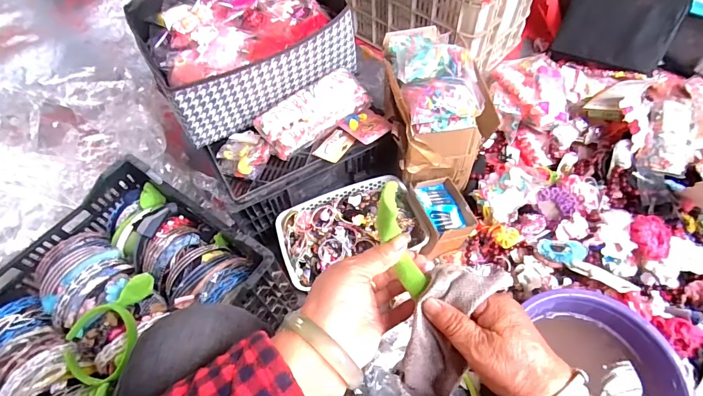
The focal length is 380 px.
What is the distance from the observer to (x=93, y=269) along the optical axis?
67.5 cm

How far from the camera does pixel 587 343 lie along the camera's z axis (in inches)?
28.26

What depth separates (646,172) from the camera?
0.874m

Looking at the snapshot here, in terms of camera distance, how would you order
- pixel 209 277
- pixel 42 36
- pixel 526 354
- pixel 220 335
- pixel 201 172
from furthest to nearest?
pixel 42 36, pixel 201 172, pixel 209 277, pixel 220 335, pixel 526 354

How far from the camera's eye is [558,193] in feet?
2.885

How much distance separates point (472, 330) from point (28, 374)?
702 mm

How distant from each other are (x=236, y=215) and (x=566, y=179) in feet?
2.451

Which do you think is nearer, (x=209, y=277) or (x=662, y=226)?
(x=209, y=277)

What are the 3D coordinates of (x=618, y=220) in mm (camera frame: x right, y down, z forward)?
(570, 48, 810)

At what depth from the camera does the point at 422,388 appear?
33.5 cm

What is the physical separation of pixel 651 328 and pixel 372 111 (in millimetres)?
661

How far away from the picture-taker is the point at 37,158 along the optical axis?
771mm

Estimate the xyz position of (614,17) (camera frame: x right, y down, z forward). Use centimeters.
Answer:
(75.3, -51.6, 108.4)

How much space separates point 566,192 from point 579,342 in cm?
32.9

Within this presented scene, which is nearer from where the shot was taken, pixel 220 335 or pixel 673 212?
pixel 220 335

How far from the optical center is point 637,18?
1060mm

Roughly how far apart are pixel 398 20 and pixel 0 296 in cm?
113.4

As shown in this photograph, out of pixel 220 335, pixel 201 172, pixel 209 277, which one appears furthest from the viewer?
pixel 201 172

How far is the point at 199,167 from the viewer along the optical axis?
105.9 centimetres

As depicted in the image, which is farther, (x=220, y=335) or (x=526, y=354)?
(x=220, y=335)

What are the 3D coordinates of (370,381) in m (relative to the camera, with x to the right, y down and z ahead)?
(0.030, 0.294, 0.610)

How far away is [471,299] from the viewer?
29.4cm

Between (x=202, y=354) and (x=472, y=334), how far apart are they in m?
0.218
